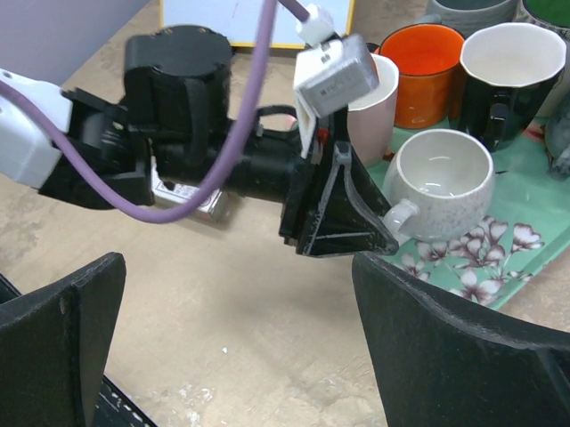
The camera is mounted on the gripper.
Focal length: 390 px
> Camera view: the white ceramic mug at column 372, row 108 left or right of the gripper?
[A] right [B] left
A
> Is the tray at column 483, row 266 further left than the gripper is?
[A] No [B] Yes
A
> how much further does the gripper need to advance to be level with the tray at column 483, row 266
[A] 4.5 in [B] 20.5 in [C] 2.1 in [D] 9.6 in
A
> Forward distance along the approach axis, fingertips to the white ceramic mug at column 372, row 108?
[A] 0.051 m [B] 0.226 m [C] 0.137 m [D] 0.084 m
B
